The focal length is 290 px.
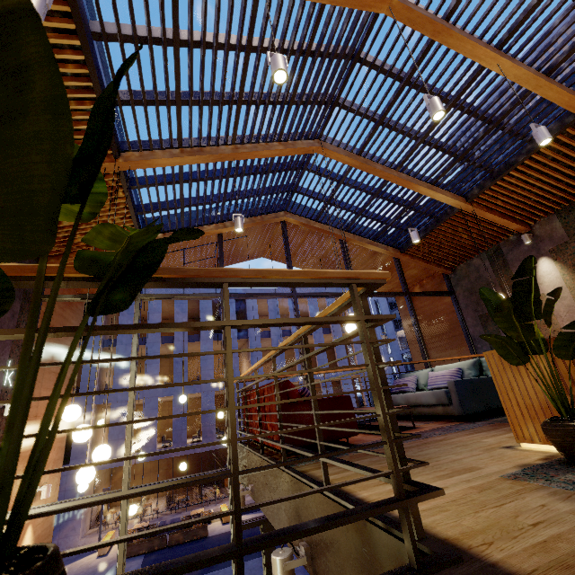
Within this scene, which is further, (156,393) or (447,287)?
(156,393)

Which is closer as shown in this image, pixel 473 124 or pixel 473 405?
pixel 473 405

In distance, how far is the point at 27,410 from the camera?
0.55 meters

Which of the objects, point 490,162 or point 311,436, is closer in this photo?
point 311,436

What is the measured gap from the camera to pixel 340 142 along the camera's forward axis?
21.8 ft

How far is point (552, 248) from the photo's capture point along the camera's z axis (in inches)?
291

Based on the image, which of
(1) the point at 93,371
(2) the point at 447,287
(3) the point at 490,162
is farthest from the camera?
(1) the point at 93,371

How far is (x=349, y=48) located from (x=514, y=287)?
513cm

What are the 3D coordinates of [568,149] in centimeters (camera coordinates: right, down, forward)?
(583, -286, 596)

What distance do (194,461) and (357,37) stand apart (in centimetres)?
3050

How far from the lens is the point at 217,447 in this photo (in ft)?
68.3

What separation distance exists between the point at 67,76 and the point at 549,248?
10479 millimetres

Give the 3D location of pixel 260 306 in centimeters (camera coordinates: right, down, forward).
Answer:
(-277, 202, 3003)

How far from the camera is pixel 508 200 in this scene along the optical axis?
286 inches

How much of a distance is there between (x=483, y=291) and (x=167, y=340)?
23823mm

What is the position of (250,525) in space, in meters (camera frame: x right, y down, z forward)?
(-0.75, 4.81, 5.82)

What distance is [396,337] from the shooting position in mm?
43031

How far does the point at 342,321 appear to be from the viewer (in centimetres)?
127

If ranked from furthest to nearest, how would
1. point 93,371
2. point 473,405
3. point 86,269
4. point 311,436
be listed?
1. point 93,371
2. point 473,405
3. point 311,436
4. point 86,269

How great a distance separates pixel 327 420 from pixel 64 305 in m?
7.74

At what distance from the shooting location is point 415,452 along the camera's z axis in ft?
9.07

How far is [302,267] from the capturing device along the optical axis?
12.1 m

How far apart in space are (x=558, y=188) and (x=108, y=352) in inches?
1082
